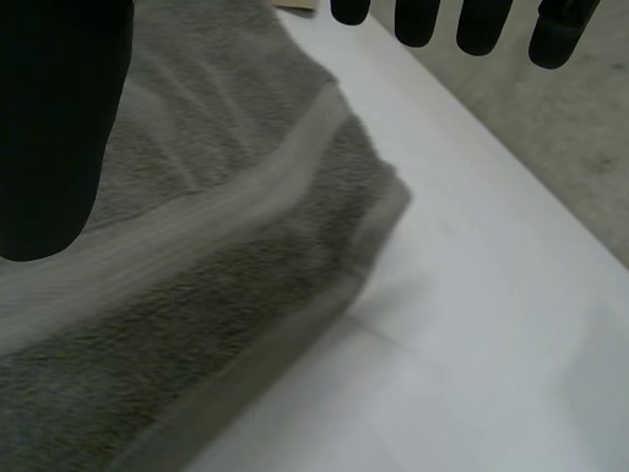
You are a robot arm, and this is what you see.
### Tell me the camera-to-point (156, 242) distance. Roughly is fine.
9 inches

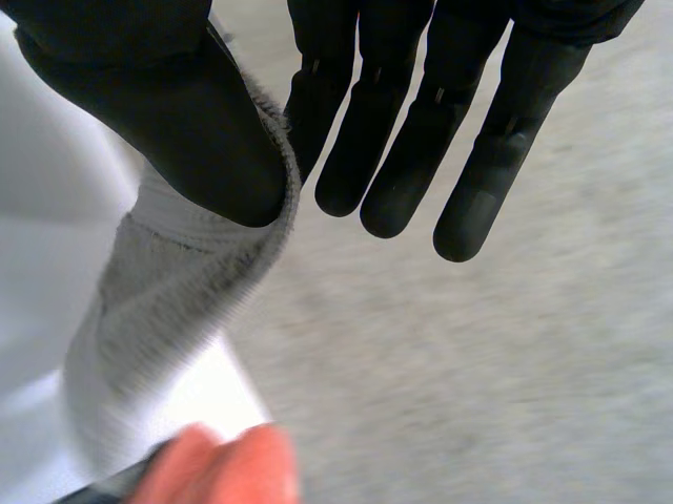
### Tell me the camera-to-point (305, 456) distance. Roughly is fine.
26 inches

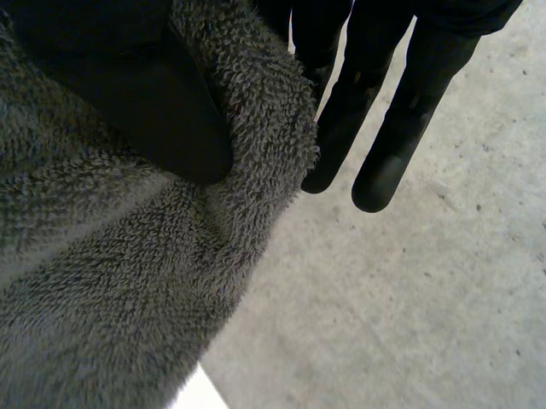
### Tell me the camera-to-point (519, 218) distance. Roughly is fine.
23 inches

